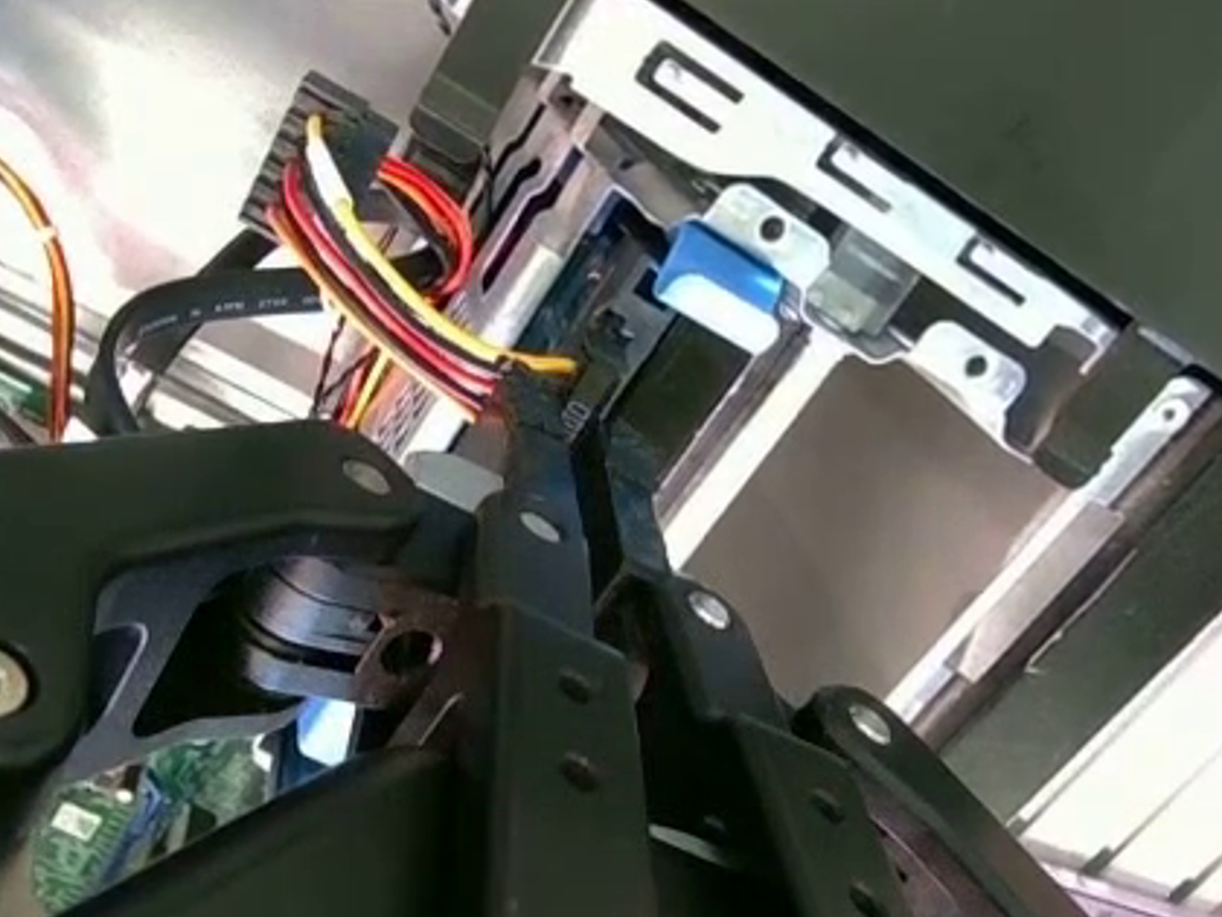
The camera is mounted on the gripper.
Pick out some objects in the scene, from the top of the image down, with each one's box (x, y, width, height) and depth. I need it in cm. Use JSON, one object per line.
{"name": "orange wire", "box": [378, 157, 96, 143], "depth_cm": 18.4}
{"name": "blue plastic latch", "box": [655, 221, 131, 134], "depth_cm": 14.6}
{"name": "green circuit board", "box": [148, 739, 125, 85], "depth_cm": 35.9}
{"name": "green circuit board", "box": [32, 780, 102, 134], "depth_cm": 37.3}

